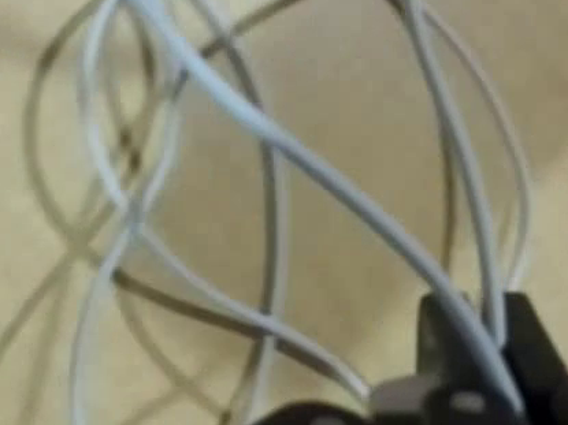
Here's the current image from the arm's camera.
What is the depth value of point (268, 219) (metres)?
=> Depth: 0.266 metres.
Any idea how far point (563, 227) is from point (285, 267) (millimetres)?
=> It's about 92 millimetres.
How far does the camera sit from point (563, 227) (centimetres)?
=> Maybe 30.4 centimetres.
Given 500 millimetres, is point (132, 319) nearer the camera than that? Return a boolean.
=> true
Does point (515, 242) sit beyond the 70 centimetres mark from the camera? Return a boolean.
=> false
